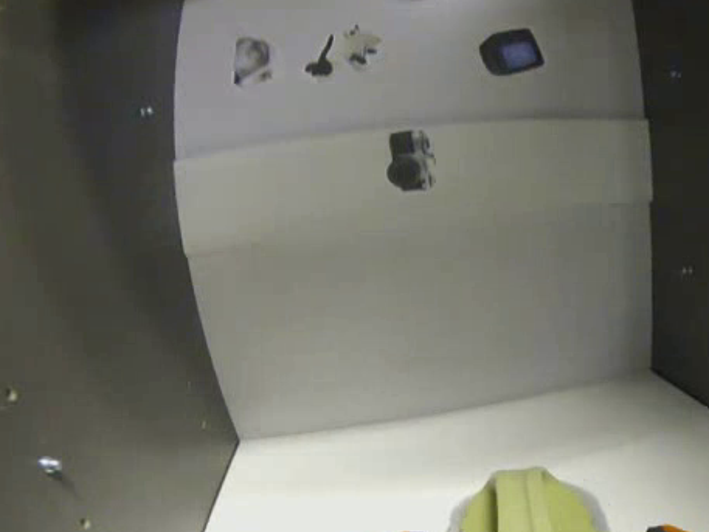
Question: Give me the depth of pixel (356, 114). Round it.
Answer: 34 centimeters

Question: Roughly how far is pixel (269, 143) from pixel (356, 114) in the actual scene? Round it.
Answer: 6 centimeters

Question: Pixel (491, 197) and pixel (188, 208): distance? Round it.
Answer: 22 centimeters

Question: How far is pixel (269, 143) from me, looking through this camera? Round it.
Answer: 34 centimeters

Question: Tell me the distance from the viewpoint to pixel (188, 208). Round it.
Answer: 34 centimeters

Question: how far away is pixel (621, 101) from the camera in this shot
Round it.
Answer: 33 centimeters

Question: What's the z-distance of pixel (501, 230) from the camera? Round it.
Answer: 34 centimeters

